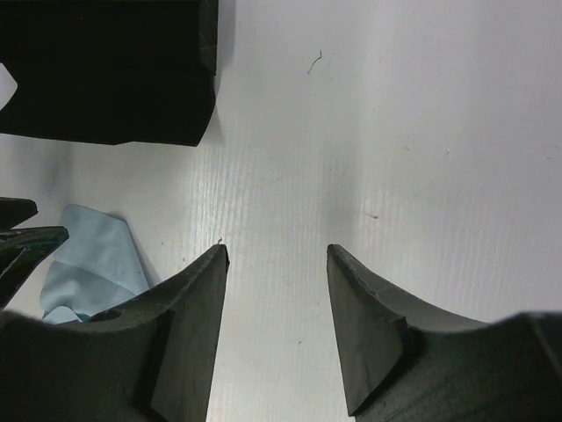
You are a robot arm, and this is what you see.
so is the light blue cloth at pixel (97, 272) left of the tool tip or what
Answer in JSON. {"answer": true}
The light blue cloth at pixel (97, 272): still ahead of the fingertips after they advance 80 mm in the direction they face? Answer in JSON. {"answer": false}
